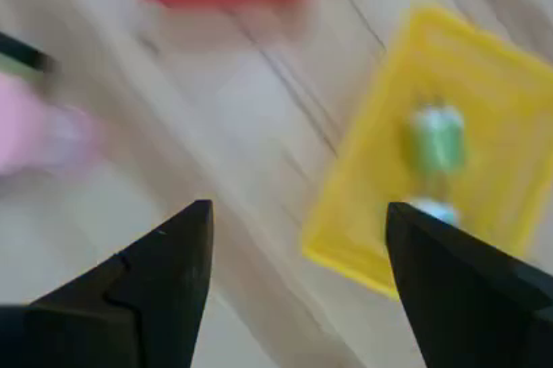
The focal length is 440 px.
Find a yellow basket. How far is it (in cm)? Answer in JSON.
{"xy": [529, 103], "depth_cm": 26.7}
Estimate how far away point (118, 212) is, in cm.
27.3
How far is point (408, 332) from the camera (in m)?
0.283
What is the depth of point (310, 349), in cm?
27.7
